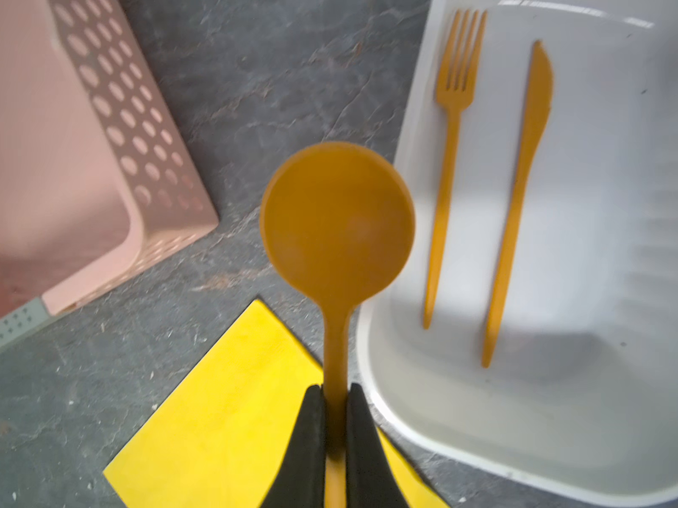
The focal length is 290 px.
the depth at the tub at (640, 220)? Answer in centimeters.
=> Its depth is about 17.0 cm.
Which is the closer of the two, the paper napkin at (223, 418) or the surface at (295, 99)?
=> The surface at (295, 99) is closest.
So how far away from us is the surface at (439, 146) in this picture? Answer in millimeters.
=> It's about 181 mm away.
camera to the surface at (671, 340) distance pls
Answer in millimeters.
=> I'd estimate 149 mm.
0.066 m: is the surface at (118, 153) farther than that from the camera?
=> Yes
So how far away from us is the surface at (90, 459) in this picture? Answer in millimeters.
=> The depth is 242 mm.
